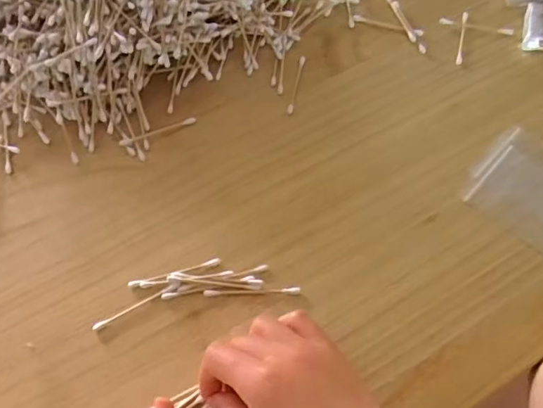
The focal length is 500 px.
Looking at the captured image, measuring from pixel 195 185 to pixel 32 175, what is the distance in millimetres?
148

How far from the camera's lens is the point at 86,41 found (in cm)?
44.2

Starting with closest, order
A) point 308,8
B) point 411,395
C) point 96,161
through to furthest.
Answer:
1. point 411,395
2. point 96,161
3. point 308,8

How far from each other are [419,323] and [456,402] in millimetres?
57

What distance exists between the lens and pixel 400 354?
35.7 centimetres

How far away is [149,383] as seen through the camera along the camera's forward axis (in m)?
0.353

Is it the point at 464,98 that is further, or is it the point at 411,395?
the point at 464,98

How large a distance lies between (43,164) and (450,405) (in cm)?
38.4

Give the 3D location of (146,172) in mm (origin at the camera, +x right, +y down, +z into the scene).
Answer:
(-111, -28, 440)

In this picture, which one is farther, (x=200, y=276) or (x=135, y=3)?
(x=135, y=3)

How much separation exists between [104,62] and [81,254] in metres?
0.180

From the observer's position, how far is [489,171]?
1.403 ft

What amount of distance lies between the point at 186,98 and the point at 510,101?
0.987ft

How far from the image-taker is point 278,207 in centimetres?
42.0

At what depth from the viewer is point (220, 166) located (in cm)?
44.1

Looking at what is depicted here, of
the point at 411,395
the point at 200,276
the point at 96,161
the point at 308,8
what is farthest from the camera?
the point at 308,8

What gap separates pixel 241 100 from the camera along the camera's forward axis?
0.476 meters

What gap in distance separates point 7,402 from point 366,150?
0.341 meters

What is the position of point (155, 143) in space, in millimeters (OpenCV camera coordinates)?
(-106, -55, 452)

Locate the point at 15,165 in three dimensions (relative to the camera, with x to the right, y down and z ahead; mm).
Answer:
(-232, -35, 445)

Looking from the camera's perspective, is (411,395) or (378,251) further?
(378,251)

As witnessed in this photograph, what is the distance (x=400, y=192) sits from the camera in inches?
16.57

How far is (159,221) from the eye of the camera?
420mm
